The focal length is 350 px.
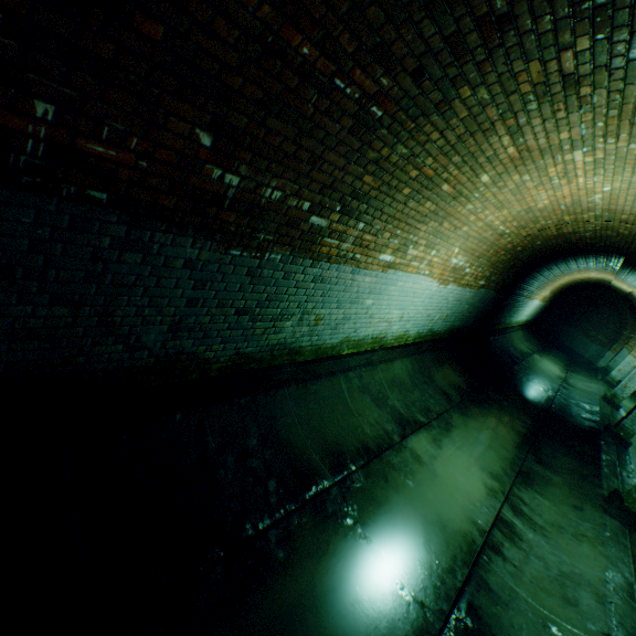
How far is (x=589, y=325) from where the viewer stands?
22445 millimetres

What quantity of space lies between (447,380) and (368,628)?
20.5 ft

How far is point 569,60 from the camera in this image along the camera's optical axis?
2.39 m

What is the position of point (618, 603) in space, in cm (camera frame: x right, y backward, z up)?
(370, -435, -350)

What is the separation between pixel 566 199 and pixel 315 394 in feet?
16.1

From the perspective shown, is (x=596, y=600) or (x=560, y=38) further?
(x=596, y=600)

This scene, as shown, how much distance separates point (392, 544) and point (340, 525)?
68 cm

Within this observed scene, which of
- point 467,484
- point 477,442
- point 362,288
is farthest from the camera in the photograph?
point 477,442

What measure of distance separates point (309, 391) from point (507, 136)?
151 inches

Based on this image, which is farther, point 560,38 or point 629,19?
point 560,38

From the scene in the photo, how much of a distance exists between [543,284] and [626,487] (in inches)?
376

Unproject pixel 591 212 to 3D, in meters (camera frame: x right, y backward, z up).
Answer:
(4.77, -6.05, 1.85)

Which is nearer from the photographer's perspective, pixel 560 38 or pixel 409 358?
pixel 560 38

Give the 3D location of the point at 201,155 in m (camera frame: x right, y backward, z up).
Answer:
(-0.74, -2.25, 1.04)

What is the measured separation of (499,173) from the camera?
421 centimetres

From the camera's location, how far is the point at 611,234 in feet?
24.5

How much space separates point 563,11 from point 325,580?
4674 millimetres

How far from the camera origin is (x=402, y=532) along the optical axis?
429cm

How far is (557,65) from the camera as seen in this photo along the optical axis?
2452mm

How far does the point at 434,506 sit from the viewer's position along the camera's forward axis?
195 inches

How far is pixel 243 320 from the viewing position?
364 centimetres

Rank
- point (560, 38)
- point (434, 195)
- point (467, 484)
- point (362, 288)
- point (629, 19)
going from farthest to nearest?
point (467, 484)
point (362, 288)
point (434, 195)
point (560, 38)
point (629, 19)

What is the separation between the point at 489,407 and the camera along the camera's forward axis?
8.99 meters
